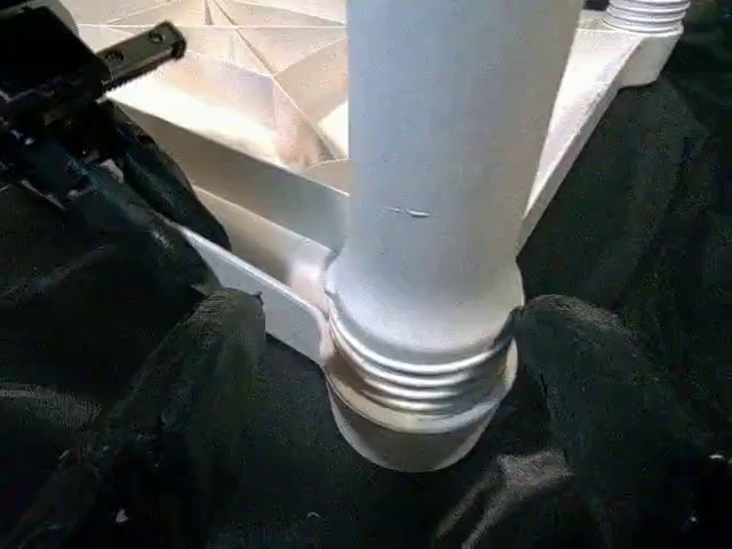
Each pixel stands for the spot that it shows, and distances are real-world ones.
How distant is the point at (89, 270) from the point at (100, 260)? I get 0.7 cm.
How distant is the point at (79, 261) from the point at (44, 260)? I get 1.6 cm.
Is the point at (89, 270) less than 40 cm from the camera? Yes.
